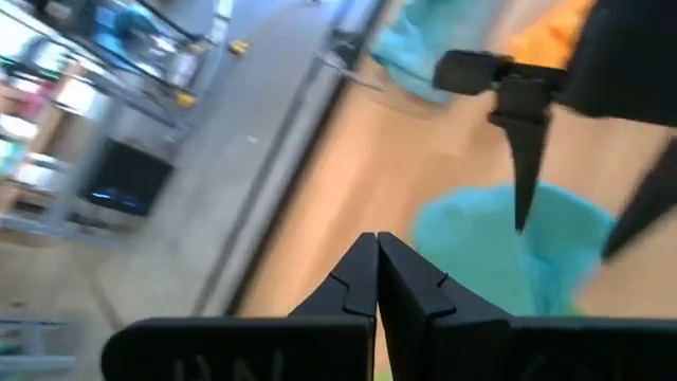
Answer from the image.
Q1. What's the depth of point 531,308 in this frame? Answer in meters. Reply in plain English.
A1. It's 0.32 m away.

Q2. How far is point 531,308 located from point 29,191? Answer in meters. Reply in plain English.
A2. Around 3.29 m, point to point.

Q3. Taking depth into account, what's the distance between point 199,103 and point 188,155? Answer in meters. Reply in plain English.
A3. My estimate is 0.50 m.

Q4. Quick sanity check: point 29,191 more than 5 m out from the camera? Reply YES or NO.
A4. NO

Q5. Let me know the depth of point 131,271. Answer in meters. Reply in plain English.
A5. 2.62 m or so.

